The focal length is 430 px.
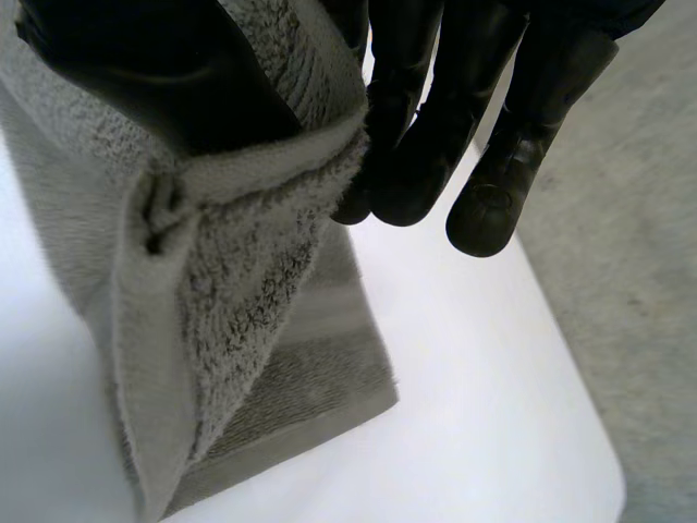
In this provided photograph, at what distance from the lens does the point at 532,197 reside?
2.127 ft

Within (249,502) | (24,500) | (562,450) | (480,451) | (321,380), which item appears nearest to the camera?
(24,500)

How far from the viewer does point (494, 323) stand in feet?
1.68

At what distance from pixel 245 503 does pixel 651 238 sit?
57.6 cm

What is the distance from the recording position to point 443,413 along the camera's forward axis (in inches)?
15.05

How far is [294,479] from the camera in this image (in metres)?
0.26

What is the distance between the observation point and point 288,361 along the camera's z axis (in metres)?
0.29

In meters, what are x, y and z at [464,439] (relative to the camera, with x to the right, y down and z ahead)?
(0.109, 0.165, 0.388)

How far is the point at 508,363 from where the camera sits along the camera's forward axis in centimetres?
49.7

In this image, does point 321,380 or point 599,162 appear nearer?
point 321,380

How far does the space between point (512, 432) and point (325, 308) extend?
10.40 inches

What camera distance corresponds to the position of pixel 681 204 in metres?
0.53

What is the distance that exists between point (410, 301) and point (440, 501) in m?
0.17

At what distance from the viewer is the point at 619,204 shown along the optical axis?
1.877 feet

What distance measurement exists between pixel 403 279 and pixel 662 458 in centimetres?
47.3

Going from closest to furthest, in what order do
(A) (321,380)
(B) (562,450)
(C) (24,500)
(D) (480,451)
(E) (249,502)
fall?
(C) (24,500), (E) (249,502), (A) (321,380), (D) (480,451), (B) (562,450)

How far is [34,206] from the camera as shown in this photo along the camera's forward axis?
0.708ft

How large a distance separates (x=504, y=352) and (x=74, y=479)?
43.7cm

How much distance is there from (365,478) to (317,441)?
4.9 centimetres

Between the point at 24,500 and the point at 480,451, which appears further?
the point at 480,451

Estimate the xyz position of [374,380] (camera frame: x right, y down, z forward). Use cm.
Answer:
(2.3, 9.7, 33.9)

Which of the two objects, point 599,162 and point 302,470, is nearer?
point 302,470

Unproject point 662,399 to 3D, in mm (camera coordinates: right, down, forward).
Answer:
(423, 188, 565)
